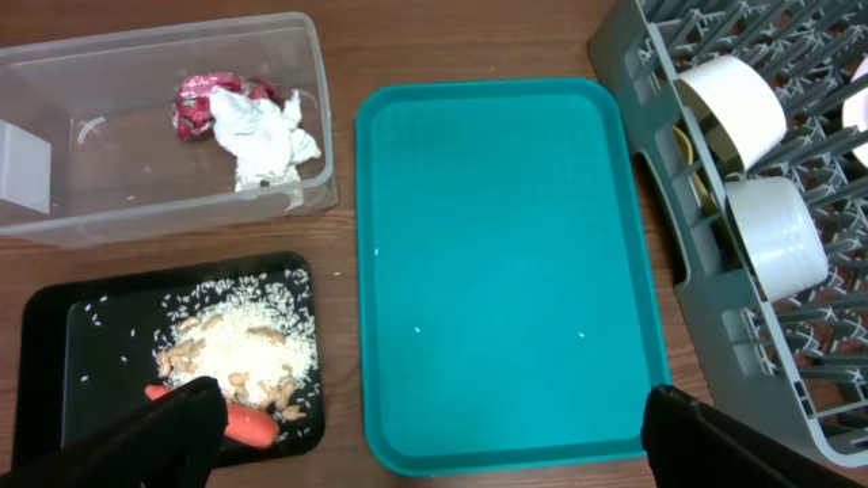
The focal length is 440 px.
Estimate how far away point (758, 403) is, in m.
0.389
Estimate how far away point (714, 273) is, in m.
0.416
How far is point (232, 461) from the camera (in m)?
0.397
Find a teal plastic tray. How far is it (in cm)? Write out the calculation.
Position in the image: (513, 351)
Endpoints: (359, 283), (649, 266)
Size in the image = √((649 − 359)² + (283 − 266)²) = 290 px
True size ≈ 30.3 cm
Distance from the camera = focal length × true size / size in the image = 440 × 30.3 / 290 = 46.0 cm
